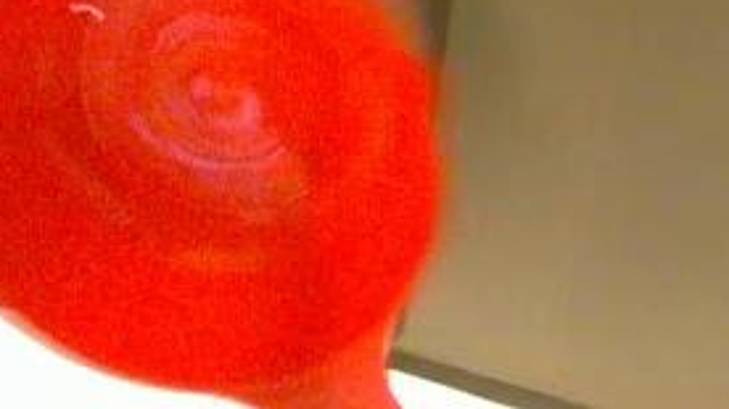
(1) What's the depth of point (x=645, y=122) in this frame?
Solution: approximately 0.823 metres
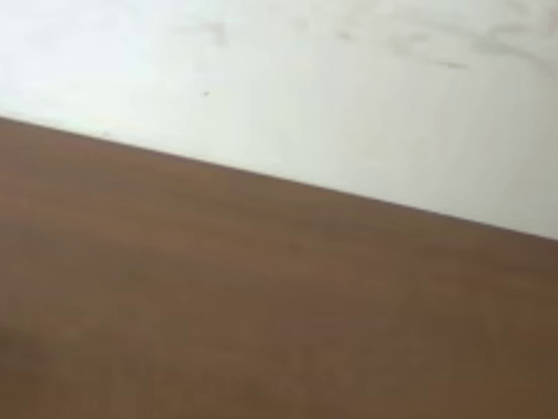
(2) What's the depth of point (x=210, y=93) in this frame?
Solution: approximately 0.606 metres
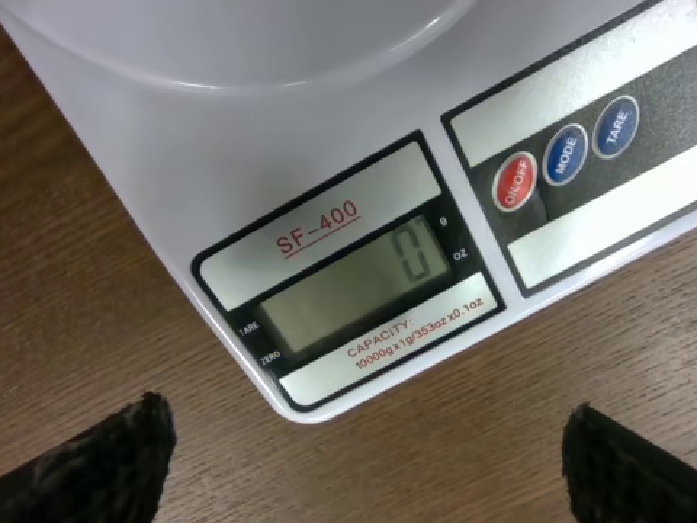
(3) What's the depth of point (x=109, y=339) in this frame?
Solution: approximately 0.152 metres
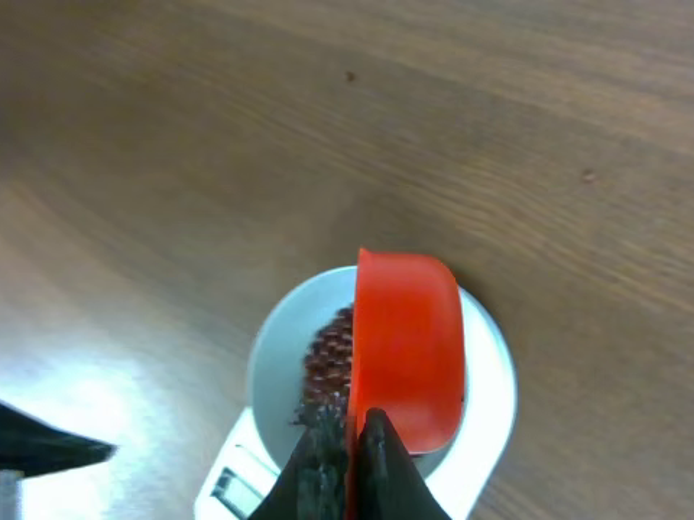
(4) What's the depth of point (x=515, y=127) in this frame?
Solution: approximately 0.337 metres
